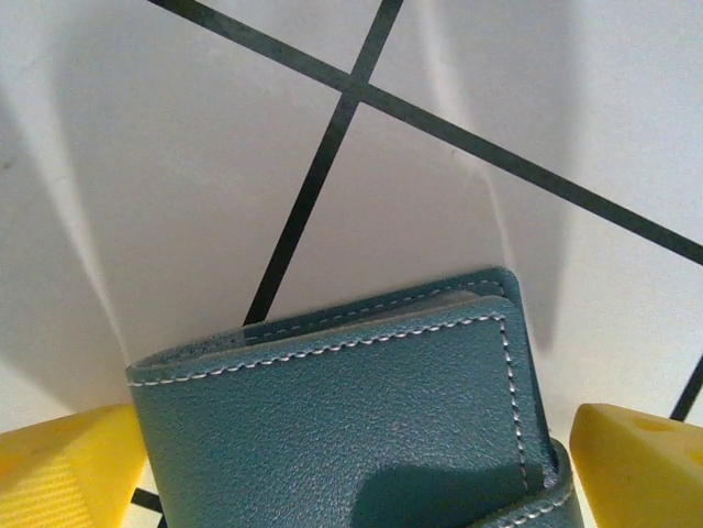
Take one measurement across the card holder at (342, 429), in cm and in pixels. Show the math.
Actual span ≈ 7.4 cm
Opposite edges: (158, 488), (539, 395)
Span in the image = √((539 − 158)² + (488 − 395)²) = 392 px
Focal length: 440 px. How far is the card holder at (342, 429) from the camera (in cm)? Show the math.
Distance from the camera = focal length × actual span / span in the image = 440 × 7.4 / 392 = 8.3 cm
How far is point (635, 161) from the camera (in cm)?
9.4
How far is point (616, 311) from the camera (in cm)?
9.8
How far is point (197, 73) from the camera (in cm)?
8.7
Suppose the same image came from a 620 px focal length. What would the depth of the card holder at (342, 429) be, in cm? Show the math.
Distance from the camera = focal length × actual span / span in the image = 620 × 7.4 / 392 = 11.7 cm
